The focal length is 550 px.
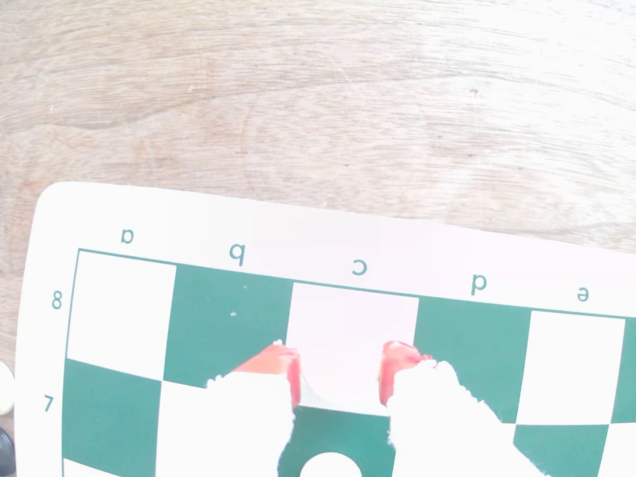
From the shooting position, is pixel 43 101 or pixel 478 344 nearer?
pixel 478 344

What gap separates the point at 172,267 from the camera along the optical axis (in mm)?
166

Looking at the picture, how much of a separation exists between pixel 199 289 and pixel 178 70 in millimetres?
77

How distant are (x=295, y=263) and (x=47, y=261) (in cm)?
8.8

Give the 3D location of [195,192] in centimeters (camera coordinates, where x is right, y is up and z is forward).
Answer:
(-3.9, 1.5, 17.0)

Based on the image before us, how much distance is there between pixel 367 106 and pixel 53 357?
13.6cm

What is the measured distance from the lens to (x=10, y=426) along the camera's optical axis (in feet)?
0.524

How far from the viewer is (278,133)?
0.565ft

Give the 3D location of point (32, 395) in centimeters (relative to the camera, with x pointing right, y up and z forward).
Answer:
(-10.2, -5.5, 16.0)

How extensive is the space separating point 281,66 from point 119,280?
0.089 meters

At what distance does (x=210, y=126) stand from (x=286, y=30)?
4.4cm

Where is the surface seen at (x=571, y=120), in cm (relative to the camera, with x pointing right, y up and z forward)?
(8.9, 4.2, 16.9)

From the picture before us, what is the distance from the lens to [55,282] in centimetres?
16.7

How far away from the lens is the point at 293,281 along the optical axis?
0.164 m

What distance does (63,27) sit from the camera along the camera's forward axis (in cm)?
18.5

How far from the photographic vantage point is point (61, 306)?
166 mm

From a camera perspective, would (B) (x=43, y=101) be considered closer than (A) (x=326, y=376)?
No

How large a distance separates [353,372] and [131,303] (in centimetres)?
7.3

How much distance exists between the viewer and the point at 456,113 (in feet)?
0.560

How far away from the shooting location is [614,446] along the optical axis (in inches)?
5.88
